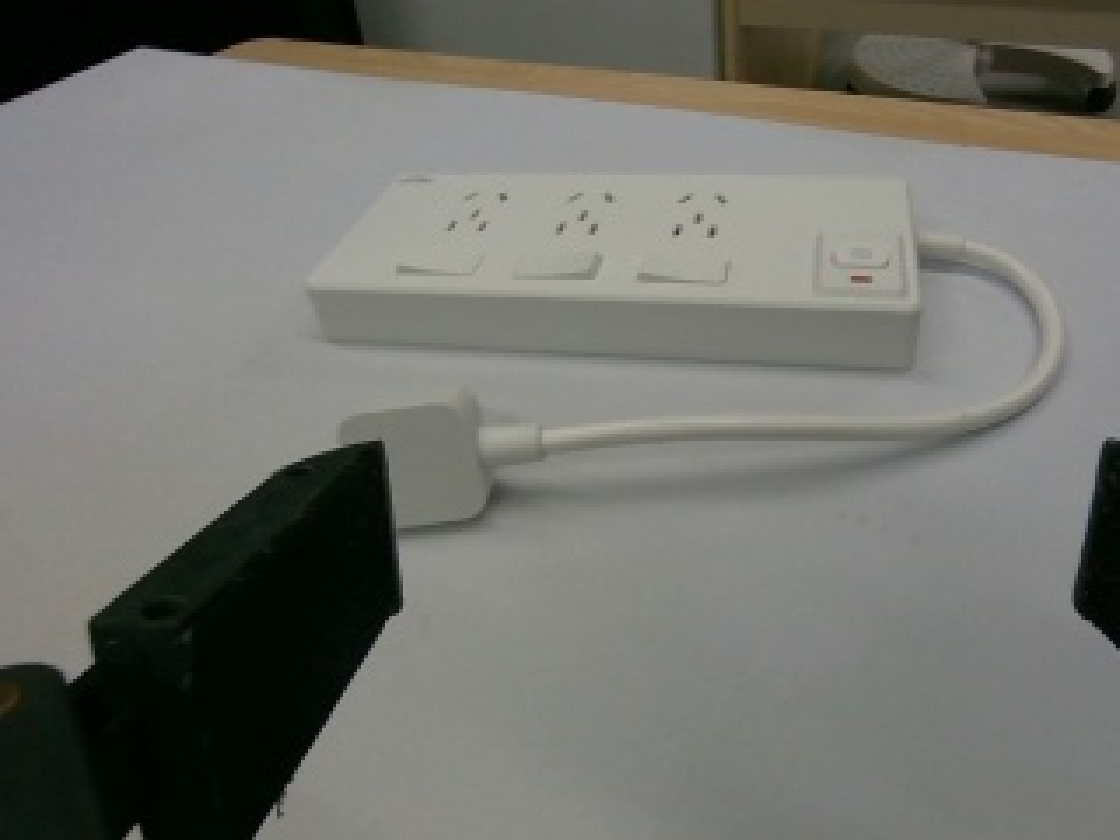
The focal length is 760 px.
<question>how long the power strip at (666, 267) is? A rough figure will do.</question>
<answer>roughly 21 cm</answer>
